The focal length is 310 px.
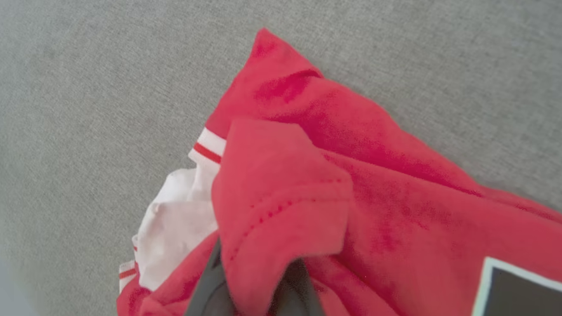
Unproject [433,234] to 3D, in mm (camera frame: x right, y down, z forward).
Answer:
(53, 27, 115)

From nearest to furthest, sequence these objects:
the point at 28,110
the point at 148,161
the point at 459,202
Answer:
the point at 459,202 → the point at 148,161 → the point at 28,110

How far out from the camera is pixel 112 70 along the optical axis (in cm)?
21.1

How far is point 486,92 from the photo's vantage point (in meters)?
0.151

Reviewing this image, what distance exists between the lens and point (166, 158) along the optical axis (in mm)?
183

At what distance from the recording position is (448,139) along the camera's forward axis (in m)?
0.148

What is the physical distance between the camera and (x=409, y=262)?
115mm

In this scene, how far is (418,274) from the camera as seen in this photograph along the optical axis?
114mm

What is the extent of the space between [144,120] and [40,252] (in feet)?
0.435

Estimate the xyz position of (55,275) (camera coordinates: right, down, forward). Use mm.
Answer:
(-161, 85, 202)

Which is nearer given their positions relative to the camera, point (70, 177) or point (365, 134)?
point (365, 134)

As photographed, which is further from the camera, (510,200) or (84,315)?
(84,315)

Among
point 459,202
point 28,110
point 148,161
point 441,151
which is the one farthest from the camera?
point 28,110

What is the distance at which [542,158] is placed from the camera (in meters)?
0.139

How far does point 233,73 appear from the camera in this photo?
184mm

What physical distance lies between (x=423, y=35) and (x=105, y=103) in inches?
7.89

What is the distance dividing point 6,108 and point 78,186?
0.123 meters

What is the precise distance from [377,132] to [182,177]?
82 mm

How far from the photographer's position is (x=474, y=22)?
0.529ft

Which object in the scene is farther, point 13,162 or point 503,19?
point 13,162

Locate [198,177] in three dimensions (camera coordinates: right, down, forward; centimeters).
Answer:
(-3.5, 0.8, 12.7)

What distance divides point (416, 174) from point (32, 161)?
26.7 cm

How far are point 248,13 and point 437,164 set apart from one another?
0.457 ft
